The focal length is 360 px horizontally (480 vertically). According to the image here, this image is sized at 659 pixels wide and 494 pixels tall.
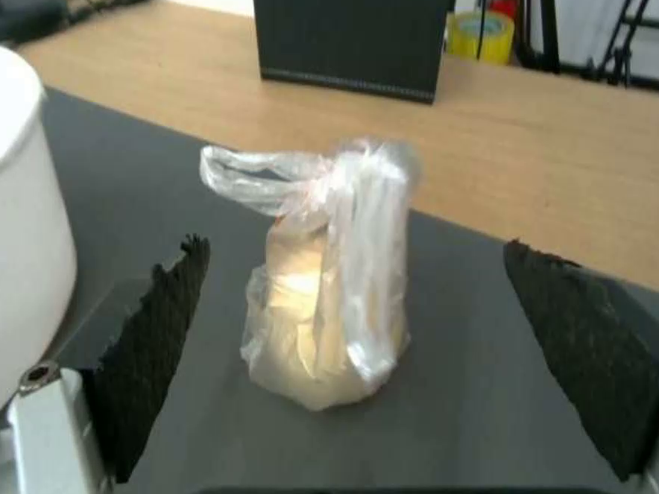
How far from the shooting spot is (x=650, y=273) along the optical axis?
0.753 feet

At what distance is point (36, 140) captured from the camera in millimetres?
180

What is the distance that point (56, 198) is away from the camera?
20.0 cm

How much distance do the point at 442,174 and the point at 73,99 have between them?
356 millimetres

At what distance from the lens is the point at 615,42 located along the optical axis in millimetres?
1816

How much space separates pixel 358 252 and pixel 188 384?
11.3cm

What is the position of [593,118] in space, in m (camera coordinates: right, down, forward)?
(0.252, -0.092, 0.344)

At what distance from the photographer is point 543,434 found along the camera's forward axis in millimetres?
169

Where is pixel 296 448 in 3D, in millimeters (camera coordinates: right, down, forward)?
(-15, 69, 165)

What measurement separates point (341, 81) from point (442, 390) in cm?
26.8

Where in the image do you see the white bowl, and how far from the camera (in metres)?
(13, 229), 0.164 metres

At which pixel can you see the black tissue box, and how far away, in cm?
[351, 38], 35.3 cm

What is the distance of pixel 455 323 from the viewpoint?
0.204 meters

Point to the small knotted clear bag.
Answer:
[329, 281]

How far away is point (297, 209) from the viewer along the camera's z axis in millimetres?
136

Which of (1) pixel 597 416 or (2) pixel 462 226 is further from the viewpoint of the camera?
(2) pixel 462 226

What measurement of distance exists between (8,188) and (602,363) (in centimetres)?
22.2

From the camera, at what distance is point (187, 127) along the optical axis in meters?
0.336

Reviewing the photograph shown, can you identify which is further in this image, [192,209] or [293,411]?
[192,209]

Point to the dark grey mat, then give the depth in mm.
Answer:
(493, 400), 179 mm

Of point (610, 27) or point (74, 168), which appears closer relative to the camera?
point (74, 168)
